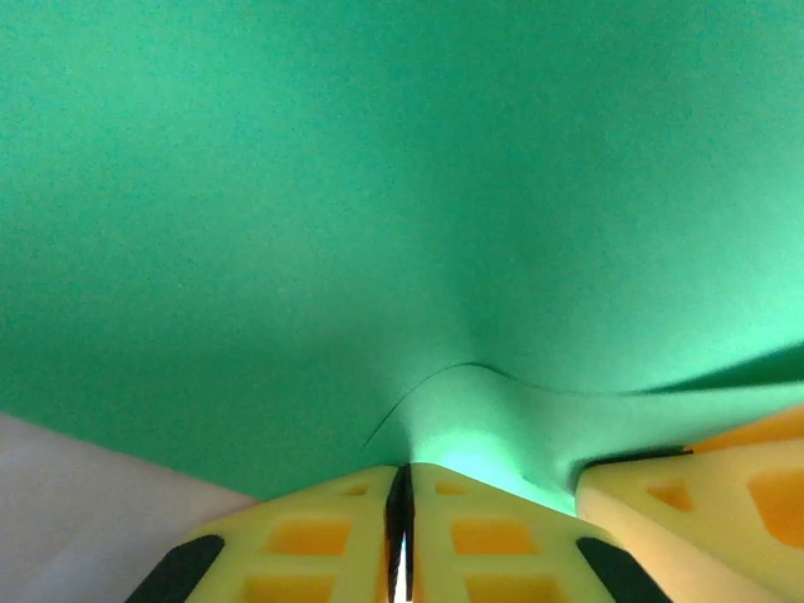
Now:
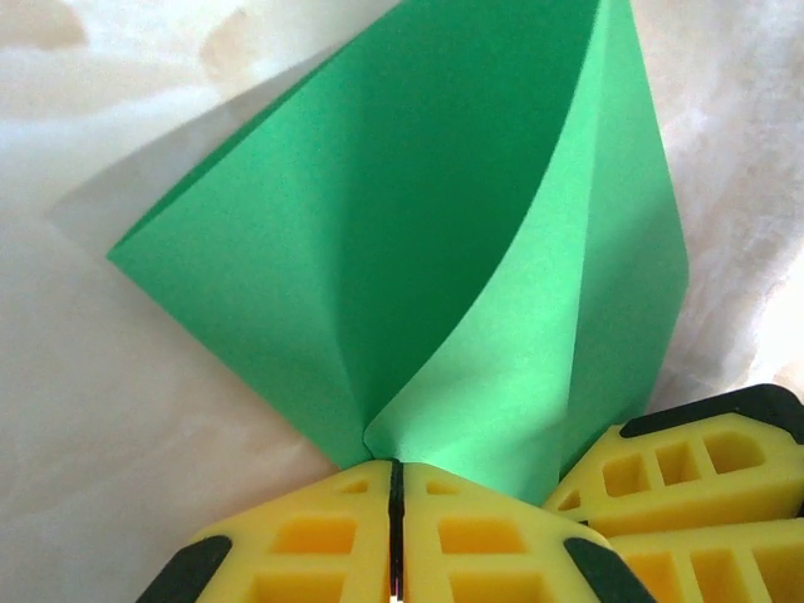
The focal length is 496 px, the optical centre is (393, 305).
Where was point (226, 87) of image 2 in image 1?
out of view
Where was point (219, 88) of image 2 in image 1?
out of view
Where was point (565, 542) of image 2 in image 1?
on the gripper
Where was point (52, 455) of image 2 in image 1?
out of view
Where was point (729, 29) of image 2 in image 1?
out of view
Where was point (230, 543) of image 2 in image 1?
on the gripper
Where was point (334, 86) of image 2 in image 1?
out of view
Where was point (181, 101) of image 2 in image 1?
out of view
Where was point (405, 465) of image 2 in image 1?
on the gripper
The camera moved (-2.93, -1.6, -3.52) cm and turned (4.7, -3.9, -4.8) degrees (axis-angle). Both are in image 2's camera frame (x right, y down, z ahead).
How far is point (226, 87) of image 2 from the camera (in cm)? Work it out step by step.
Match in image 1: out of view, so can't triangulate
Estimated depth ≈ 6.1 cm
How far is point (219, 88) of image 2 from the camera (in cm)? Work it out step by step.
Match in image 1: out of view, so can't triangulate
Estimated depth ≈ 6.0 cm
